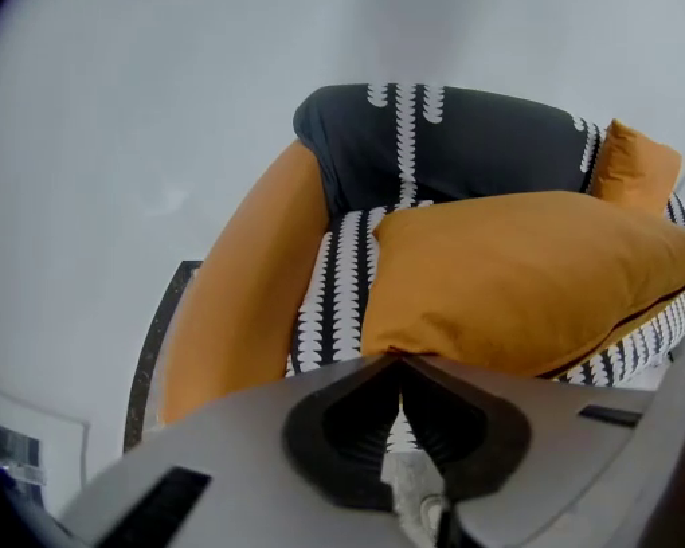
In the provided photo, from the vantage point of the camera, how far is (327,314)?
0.356m

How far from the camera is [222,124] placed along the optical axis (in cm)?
46.5

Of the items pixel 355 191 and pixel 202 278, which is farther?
pixel 355 191

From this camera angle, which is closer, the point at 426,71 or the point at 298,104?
the point at 426,71

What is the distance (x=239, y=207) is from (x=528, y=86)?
0.734 meters

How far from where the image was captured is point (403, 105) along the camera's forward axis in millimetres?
346

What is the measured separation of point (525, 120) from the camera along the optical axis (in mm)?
284

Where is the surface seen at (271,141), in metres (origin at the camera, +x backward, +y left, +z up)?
(-0.501, 0.212, 0.363)

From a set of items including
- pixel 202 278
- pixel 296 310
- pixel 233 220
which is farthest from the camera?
pixel 296 310

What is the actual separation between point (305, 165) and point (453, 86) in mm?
410

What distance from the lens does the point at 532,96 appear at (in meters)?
0.259

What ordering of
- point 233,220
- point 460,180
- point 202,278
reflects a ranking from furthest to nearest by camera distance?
point 460,180
point 233,220
point 202,278

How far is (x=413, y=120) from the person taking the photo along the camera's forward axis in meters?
0.361

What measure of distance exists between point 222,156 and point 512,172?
850 millimetres

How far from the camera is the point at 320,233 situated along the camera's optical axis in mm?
477

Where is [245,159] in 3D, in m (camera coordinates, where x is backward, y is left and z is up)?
(-0.547, 0.308, 0.336)

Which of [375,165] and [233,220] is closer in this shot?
[233,220]

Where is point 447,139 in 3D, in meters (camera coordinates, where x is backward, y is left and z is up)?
(-0.369, -0.237, 0.318)

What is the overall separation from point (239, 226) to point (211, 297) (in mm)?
115

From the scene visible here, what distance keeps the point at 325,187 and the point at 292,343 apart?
0.359 meters

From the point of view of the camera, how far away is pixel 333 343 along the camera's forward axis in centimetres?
32.4

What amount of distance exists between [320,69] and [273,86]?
0.415 ft

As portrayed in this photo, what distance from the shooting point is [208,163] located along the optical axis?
1.846 feet
